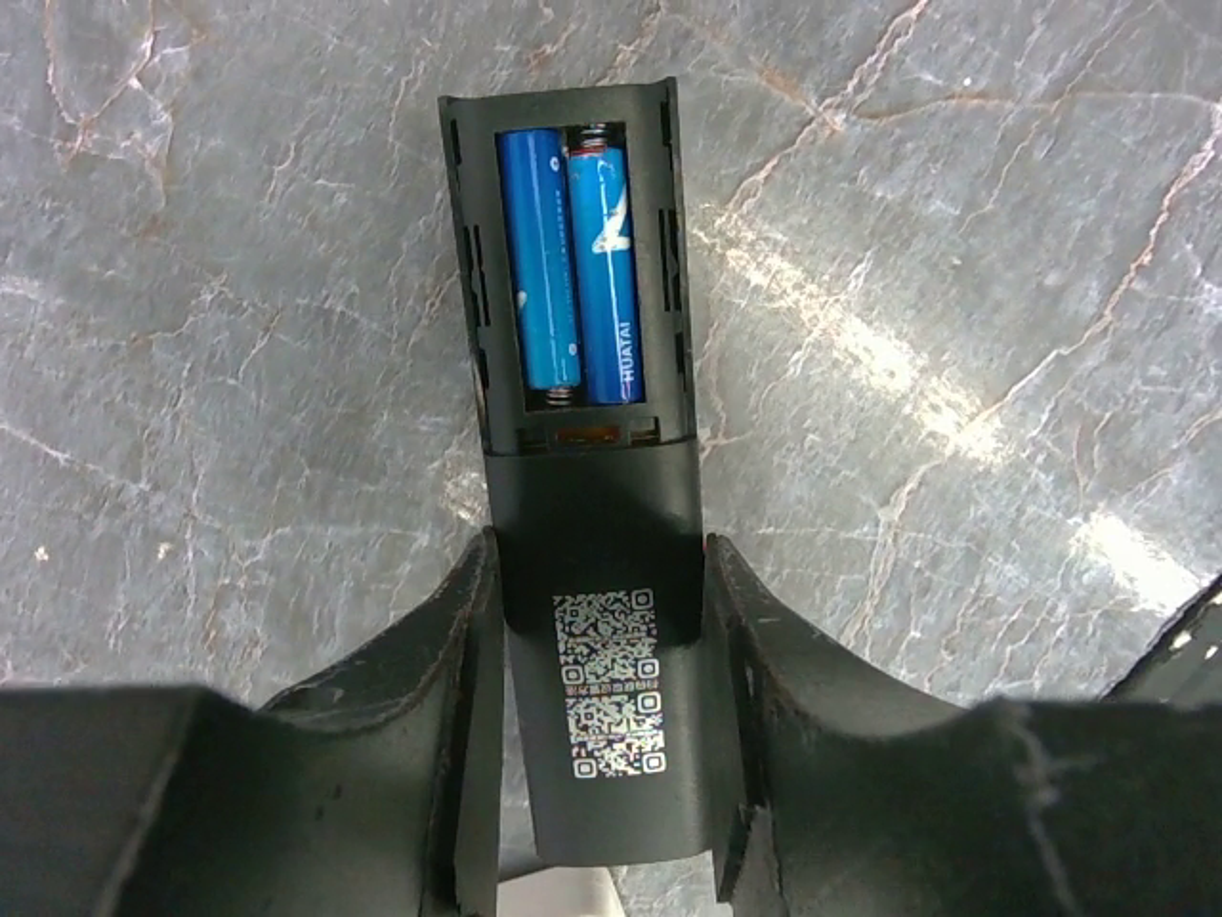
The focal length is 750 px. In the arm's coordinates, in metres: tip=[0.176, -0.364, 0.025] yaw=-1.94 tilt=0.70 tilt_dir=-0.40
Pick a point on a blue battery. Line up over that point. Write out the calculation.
Blue battery: at (531, 157)
Spot straight below the gripper: (610, 558)
Error right in the image ≈ -0.012 m
Error up in the image ≈ 0.073 m
Image right, in the arm's axes = (cos(yaw), sin(yaw)) = (cos(-1.94), sin(-1.94)) = (-0.361, -0.933)
Image up, in the arm's axes = (-sin(yaw), cos(yaw)) = (0.933, -0.361)
Move = error right × image right + error up × image up = -0.012 × (-0.361, -0.933) + 0.073 × (0.933, -0.361) = (0.072, -0.015) m
New position = tip + move = (0.176, -0.364) + (0.072, -0.015) = (0.248, -0.379) m
Distance to move = √(0.072² + (-0.015)²) = 0.074 m
Lined up already (within 0.02 m)? 0.074 ≥ 0.02, so no
